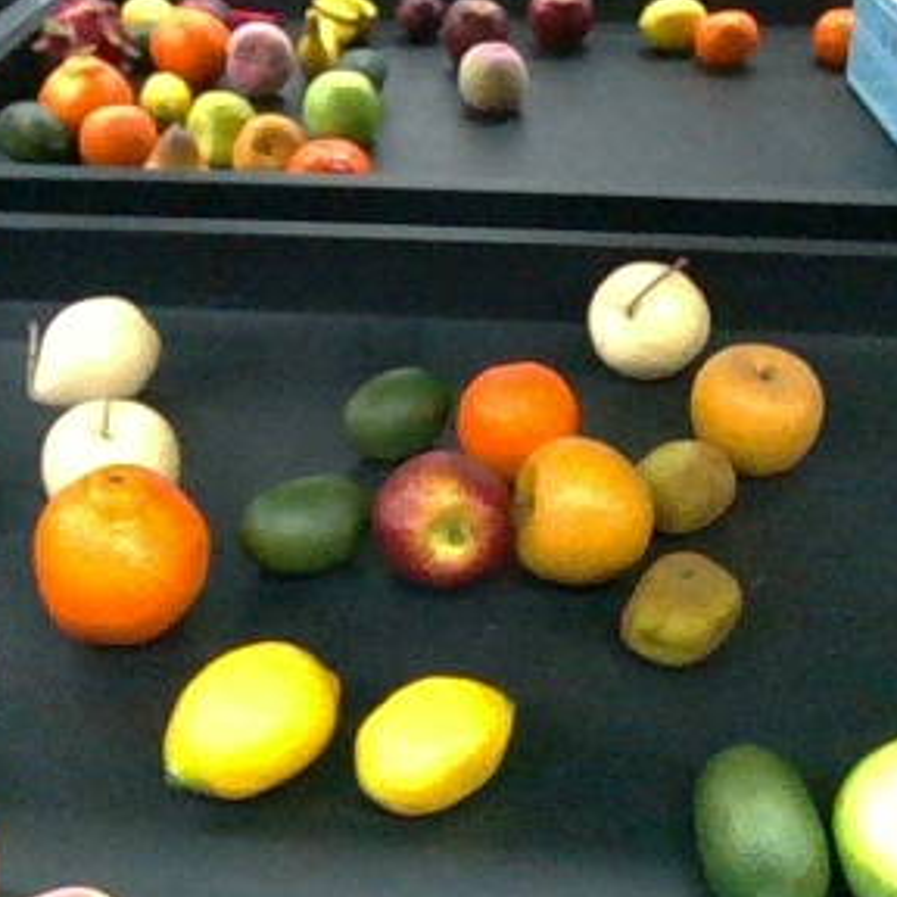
Prompt: check: width of the bigger lemon at (253, 721) < 0.2 m?
Response: yep

Prompt: How far is the bigger lemon at (253, 721) from where the picture was taken? Answer in meters. Just the number.
Response: 0.599

